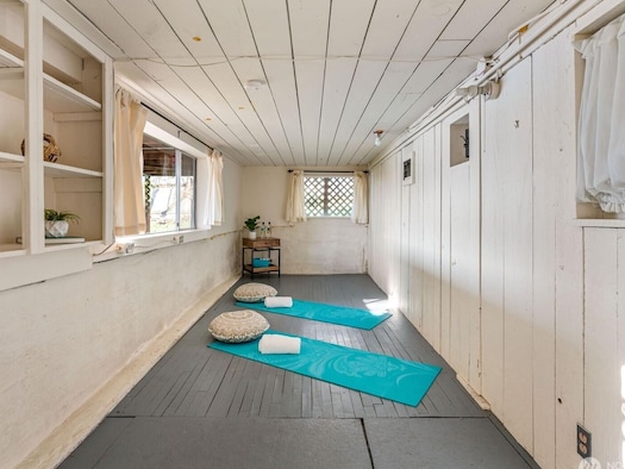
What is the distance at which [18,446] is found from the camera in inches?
51.5

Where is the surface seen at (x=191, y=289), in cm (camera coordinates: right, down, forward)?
(-142, 65, 358)

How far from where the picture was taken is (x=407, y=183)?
10.9 ft

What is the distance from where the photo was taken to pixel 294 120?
9.55ft

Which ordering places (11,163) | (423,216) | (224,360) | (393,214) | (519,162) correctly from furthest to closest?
(393,214)
(423,216)
(224,360)
(519,162)
(11,163)

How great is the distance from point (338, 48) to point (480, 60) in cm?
81

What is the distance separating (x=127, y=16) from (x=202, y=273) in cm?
311

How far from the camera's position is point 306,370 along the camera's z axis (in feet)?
7.29

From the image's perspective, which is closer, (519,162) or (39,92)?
(39,92)

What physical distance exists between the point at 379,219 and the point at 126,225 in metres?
3.65

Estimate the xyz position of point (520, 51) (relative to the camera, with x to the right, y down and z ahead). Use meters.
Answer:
(0.98, -0.87, 1.47)

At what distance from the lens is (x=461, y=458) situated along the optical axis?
145cm

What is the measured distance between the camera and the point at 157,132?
9.02 feet

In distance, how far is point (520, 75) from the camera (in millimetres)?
1498

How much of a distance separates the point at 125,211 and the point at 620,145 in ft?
8.12

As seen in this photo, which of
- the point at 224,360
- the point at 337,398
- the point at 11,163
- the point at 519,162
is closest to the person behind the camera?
the point at 11,163

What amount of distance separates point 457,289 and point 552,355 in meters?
0.90

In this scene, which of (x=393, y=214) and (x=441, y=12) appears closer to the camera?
(x=441, y=12)

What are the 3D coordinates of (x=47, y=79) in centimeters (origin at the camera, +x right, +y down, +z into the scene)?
(-109, -64, 124)

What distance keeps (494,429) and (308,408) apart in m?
0.99

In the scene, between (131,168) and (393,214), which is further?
(393,214)

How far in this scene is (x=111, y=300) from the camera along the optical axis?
1976 mm

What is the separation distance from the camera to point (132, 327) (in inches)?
89.0
